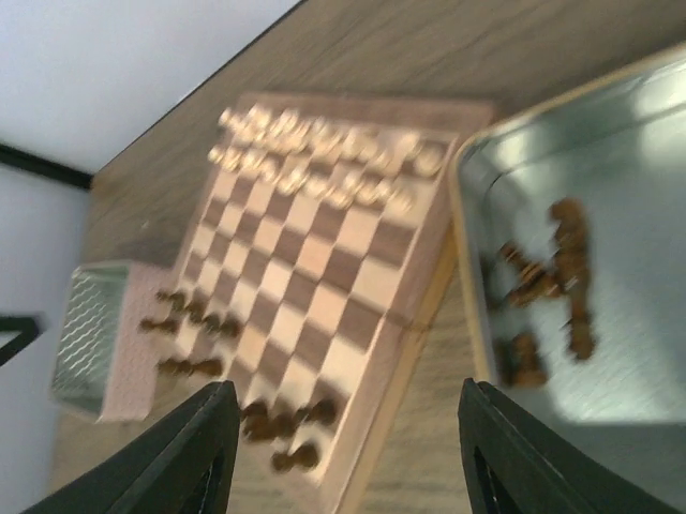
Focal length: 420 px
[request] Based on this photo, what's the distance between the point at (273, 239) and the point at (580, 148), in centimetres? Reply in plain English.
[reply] Somewhere around 23.0 cm.
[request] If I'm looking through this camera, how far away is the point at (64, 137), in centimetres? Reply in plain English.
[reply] Somewhere near 68.7 cm.
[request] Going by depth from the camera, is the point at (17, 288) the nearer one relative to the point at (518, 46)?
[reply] no
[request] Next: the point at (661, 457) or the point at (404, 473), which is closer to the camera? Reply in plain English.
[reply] The point at (661, 457) is nearer the lens.
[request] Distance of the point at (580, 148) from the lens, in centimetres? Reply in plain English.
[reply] It's 23.6 cm away.
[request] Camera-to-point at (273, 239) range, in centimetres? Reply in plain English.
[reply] Roughly 35.2 cm from the viewpoint.
